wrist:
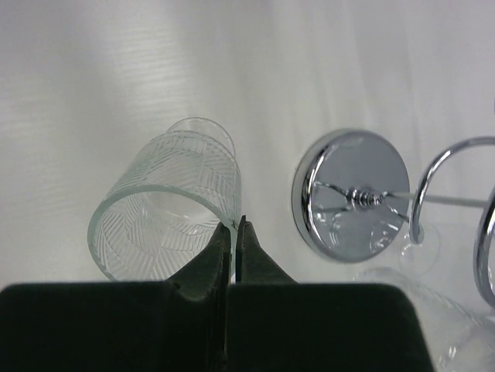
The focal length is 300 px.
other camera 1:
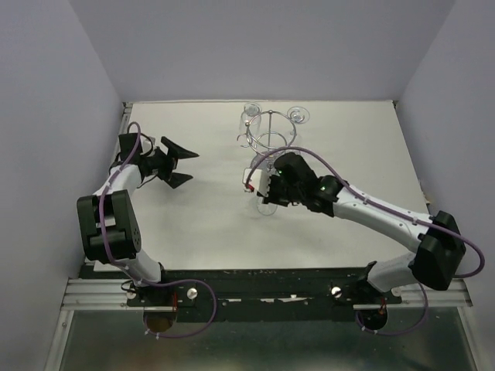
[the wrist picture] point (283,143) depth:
30.9 cm
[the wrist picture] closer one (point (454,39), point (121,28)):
point (121,28)
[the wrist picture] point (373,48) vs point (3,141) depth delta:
11.1 cm
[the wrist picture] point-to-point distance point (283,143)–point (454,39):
27.5 cm
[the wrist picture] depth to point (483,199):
42.6 cm
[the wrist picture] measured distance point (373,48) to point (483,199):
27.3 cm
